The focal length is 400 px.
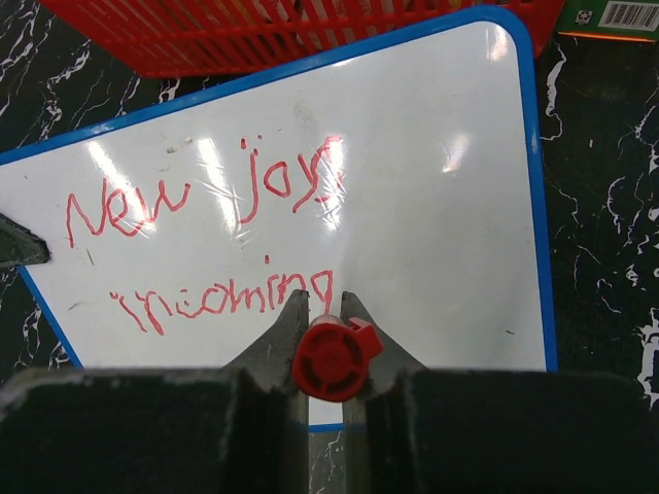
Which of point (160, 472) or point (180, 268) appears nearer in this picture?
point (160, 472)

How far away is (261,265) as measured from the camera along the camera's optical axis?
22.0cm

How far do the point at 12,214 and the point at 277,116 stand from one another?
0.576ft

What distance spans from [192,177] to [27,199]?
106 mm

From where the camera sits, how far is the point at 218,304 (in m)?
0.234

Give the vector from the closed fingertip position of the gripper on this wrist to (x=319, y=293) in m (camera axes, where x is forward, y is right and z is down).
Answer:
(0.070, -0.006, 0.004)

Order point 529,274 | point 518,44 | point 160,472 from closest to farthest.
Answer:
1. point 160,472
2. point 518,44
3. point 529,274

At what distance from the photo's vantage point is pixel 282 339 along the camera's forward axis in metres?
0.098

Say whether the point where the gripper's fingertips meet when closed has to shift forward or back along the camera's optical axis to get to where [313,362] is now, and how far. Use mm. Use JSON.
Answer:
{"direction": "back", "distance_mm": 71}

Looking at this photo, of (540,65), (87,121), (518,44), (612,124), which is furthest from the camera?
(87,121)

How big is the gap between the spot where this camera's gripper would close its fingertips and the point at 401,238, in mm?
66

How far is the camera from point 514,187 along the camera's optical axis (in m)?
0.180

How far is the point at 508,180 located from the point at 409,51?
2.78 inches

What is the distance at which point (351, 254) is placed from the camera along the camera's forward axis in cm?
20.7

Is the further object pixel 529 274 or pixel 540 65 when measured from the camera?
pixel 540 65

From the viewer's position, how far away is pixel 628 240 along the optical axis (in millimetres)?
257

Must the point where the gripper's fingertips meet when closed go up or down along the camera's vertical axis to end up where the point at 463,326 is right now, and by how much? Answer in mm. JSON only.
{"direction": "down", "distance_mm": 20}

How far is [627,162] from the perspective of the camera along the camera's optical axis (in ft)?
0.887

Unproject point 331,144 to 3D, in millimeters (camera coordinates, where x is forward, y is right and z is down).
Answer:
(189, -1, -50)

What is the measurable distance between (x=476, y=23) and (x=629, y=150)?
0.608ft

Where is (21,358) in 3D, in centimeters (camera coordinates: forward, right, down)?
(37.4, -29.3, 10.1)

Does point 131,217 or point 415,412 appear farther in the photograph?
point 131,217

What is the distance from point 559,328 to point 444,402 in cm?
26.3

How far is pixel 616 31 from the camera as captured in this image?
28.9 cm

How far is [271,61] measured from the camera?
35.0 cm

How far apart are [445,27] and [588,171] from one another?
0.582 ft

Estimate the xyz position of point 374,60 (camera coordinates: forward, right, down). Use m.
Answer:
(0.172, 0.017, -0.082)
